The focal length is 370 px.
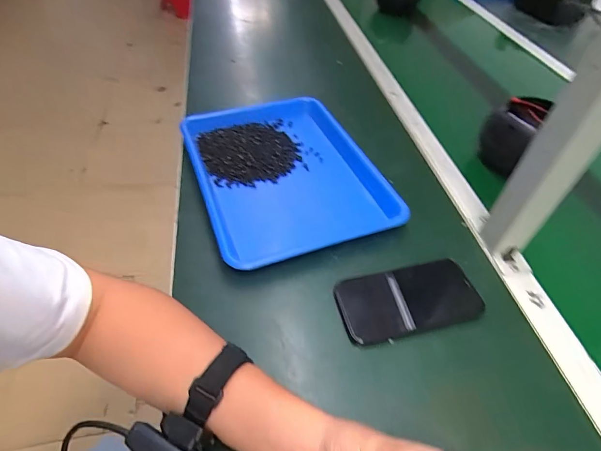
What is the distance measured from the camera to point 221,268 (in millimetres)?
447

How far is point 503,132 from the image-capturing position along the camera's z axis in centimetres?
55.6

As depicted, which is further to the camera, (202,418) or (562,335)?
(562,335)

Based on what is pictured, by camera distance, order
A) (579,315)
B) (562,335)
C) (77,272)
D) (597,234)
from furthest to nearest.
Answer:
(579,315) > (597,234) > (562,335) > (77,272)

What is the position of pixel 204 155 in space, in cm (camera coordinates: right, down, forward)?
(-14.8, -10.8, 57.2)

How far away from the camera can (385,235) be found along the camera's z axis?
0.472 metres

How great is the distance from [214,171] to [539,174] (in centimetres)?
42.2

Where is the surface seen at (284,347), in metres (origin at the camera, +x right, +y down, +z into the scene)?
(-0.017, 0.129, 0.392)

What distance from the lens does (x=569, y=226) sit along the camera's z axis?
747 mm

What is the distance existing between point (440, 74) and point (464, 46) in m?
0.123

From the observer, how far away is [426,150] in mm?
594

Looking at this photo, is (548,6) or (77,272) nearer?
(77,272)

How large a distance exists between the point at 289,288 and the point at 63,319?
0.729 ft

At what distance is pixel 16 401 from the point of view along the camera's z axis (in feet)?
2.894

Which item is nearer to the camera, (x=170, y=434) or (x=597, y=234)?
(x=170, y=434)

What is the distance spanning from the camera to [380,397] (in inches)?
14.72

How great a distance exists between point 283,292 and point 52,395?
0.832 meters

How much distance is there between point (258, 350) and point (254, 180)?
0.255 m

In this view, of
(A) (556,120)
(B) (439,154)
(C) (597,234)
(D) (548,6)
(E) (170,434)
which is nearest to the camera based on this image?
(E) (170,434)

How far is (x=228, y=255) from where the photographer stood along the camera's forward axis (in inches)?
16.88

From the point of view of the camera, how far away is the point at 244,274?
0.448 metres

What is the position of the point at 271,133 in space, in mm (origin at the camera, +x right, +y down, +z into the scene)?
(-49, -154, 625)

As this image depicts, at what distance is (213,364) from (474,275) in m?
0.329
